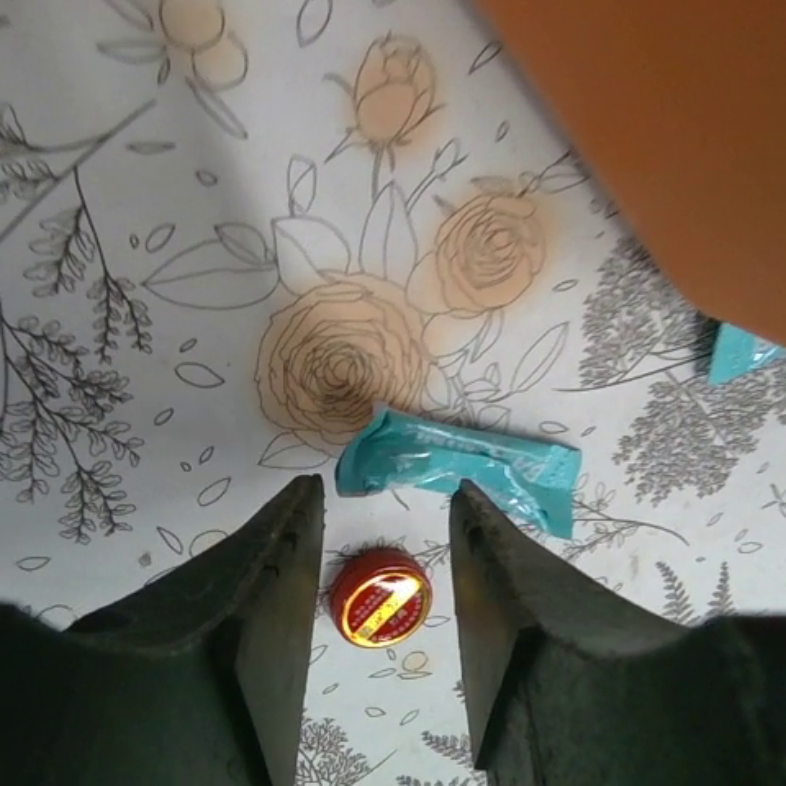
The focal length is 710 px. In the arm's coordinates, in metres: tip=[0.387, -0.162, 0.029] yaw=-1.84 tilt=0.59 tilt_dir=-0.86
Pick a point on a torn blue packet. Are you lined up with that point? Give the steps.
Torn blue packet: at (411, 451)
Where the gripper would land: (366, 466)
Offset right in the image ≈ 0.012 m
Offset up in the image ≈ 0.001 m
Image right, in the arm's axes = (cos(yaw), sin(yaw)) = (cos(-1.84), sin(-1.84)) = (-0.266, -0.964)
Image up, in the arm's axes = (-sin(yaw), cos(yaw)) = (0.964, -0.266)
Move = offset right × image right + offset up × image up = 0.012 × (-0.266, -0.964) + 0.001 × (0.964, -0.266) = (-0.002, -0.012) m
Goal = tip + move = (0.387, -0.162) + (-0.002, -0.012) = (0.385, -0.174) m
Length of the move = √((-0.002)² + (-0.012)²) = 0.012 m
Lined up (within 0.02 m)? 0.012 < 0.02, so yes
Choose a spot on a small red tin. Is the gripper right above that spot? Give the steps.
Small red tin: at (382, 593)
Where the gripper would land: (366, 466)
Offset right in the image ≈ 0.004 m
Offset up in the image ≈ -0.036 m
Image right, in the arm's axes = (cos(yaw), sin(yaw)) = (cos(-1.84), sin(-1.84)) = (-0.266, -0.964)
Image up, in the arm's axes = (-sin(yaw), cos(yaw)) = (0.964, -0.266)
Move = offset right × image right + offset up × image up = 0.004 × (-0.266, -0.964) + (-0.036) × (0.964, -0.266) = (-0.036, 0.006) m
Goal = tip + move = (0.387, -0.162) + (-0.036, 0.006) = (0.351, -0.156) m
Length of the move = √((-0.036)² + 0.006²) = 0.036 m
Lined up (within 0.02 m)? 0.036 ≥ 0.02, so no
